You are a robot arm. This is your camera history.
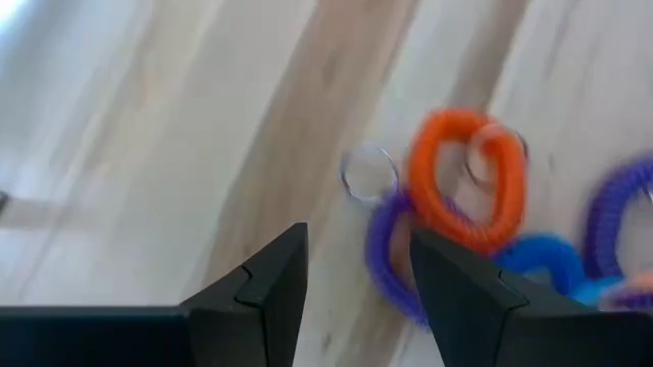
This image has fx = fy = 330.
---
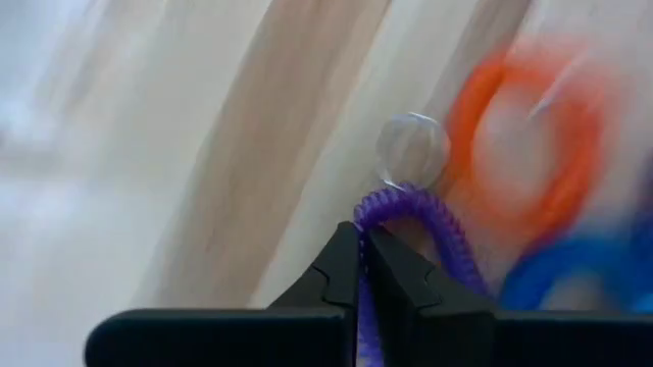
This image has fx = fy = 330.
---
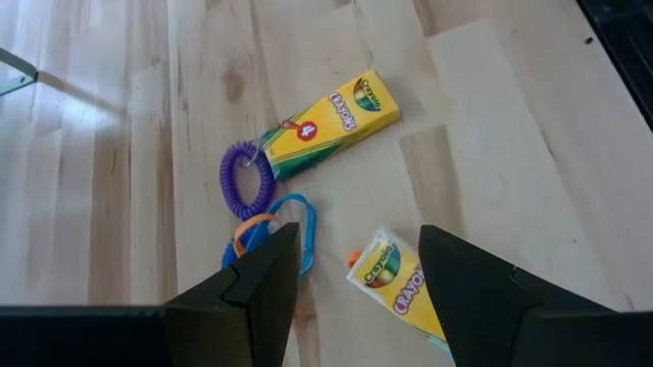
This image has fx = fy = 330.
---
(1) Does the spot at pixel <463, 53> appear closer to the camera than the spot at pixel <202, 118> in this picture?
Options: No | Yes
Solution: Yes
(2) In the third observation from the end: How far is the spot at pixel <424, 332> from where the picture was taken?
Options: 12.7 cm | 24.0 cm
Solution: 12.7 cm
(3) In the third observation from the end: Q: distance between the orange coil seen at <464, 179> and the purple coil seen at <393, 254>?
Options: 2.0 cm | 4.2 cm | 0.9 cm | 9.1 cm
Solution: 4.2 cm
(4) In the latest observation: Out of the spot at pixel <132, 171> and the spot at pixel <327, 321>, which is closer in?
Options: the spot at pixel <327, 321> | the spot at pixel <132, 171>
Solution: the spot at pixel <327, 321>
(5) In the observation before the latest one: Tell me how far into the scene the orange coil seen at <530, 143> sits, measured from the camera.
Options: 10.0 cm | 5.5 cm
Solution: 10.0 cm
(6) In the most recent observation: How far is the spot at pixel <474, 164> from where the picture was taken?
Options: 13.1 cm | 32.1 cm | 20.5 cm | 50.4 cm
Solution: 20.5 cm
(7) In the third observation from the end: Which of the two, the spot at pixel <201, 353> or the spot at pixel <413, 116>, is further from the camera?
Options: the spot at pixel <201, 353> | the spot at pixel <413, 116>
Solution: the spot at pixel <413, 116>
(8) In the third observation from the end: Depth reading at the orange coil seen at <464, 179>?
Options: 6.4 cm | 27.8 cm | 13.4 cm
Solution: 13.4 cm
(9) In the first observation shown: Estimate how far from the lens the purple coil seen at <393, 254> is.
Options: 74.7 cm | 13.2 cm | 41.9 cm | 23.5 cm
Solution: 13.2 cm
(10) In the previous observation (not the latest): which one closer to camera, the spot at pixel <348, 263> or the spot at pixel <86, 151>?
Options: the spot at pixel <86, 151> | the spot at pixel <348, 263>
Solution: the spot at pixel <348, 263>
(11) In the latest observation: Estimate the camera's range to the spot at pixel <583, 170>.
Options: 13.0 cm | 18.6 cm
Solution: 18.6 cm
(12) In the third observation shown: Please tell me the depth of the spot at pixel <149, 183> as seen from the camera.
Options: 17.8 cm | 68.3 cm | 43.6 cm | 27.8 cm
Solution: 27.8 cm
